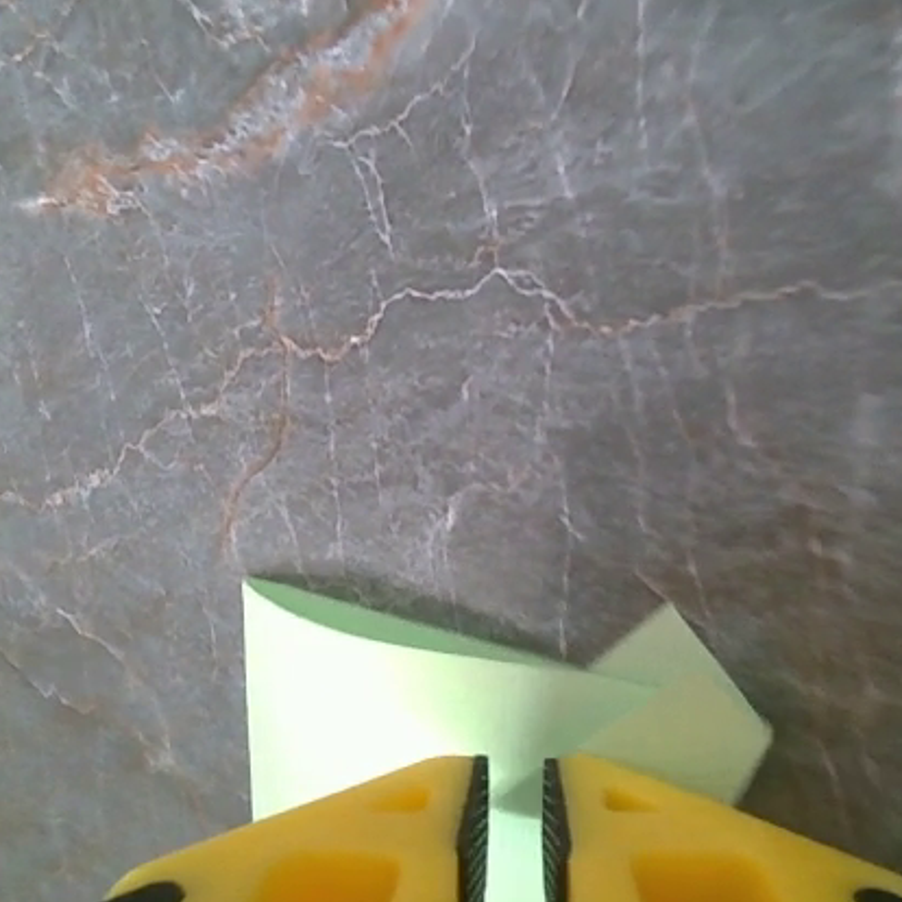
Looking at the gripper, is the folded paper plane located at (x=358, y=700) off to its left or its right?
left
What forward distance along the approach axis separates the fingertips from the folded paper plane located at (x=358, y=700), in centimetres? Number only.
2.2
